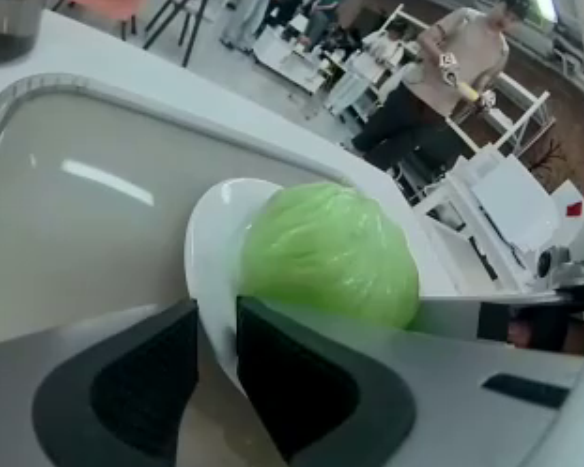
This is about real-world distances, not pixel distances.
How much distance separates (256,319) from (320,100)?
12.786 ft

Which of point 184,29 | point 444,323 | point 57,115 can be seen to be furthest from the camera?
point 184,29

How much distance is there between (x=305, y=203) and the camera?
13.0cm

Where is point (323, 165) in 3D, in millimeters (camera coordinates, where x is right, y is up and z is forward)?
(39, 77, 328)

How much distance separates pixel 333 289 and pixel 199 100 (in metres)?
0.21

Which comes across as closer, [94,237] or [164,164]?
[94,237]

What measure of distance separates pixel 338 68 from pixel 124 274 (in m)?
3.81

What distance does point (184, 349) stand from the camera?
94 millimetres

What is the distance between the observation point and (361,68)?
9.292 feet

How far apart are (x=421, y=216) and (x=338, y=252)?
1.34 metres

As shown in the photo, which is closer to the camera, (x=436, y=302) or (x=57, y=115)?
(x=57, y=115)

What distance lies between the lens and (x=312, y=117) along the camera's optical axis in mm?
3071

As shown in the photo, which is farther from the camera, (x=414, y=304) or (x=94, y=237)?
(x=414, y=304)

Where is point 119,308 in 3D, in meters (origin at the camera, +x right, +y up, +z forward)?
(-0.070, -0.035, 0.108)

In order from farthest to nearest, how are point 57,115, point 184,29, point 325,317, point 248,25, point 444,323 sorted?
point 248,25
point 184,29
point 444,323
point 57,115
point 325,317

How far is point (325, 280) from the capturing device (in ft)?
0.40

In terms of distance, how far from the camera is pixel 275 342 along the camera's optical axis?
0.09 meters

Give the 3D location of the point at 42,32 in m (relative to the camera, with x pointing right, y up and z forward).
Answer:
(-0.198, 0.155, 0.132)

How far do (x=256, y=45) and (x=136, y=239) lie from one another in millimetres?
3703

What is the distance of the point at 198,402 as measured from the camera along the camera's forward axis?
4.58 inches

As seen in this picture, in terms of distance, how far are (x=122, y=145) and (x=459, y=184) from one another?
1437 mm

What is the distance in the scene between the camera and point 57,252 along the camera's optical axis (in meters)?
0.10

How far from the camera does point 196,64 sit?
6.483 ft
